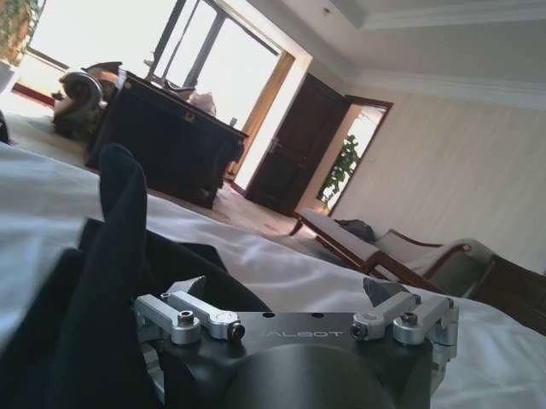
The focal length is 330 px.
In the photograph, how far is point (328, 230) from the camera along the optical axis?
3.638m

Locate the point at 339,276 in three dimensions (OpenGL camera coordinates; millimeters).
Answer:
(117, -116, -557)

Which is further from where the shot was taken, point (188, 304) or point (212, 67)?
point (212, 67)

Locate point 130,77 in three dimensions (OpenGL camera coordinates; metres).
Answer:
(-1.104, 1.023, -2.633)

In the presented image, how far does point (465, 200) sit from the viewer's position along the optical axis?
335.4cm

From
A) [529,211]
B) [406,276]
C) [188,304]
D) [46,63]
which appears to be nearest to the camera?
[188,304]

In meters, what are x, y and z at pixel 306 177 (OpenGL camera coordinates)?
(0.583, 0.455, -5.245)

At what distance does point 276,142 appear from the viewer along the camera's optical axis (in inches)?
187.97

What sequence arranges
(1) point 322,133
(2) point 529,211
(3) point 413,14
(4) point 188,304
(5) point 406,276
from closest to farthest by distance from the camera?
(4) point 188,304 → (5) point 406,276 → (2) point 529,211 → (3) point 413,14 → (1) point 322,133

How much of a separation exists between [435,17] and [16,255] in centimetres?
374.7

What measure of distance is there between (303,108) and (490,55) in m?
2.330

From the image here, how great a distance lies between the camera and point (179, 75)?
4389mm

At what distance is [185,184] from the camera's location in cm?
325.8

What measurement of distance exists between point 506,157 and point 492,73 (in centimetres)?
88.1

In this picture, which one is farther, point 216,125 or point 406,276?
point 216,125

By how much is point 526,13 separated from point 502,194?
1.503 m

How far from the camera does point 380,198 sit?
13.473 feet

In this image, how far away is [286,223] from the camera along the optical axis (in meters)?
4.685

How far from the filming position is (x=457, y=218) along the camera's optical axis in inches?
132.27

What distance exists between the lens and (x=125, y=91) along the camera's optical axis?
2680 millimetres

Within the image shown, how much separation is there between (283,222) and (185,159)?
1.881 meters

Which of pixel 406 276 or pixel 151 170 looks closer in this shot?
pixel 406 276

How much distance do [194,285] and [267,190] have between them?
15.832 feet
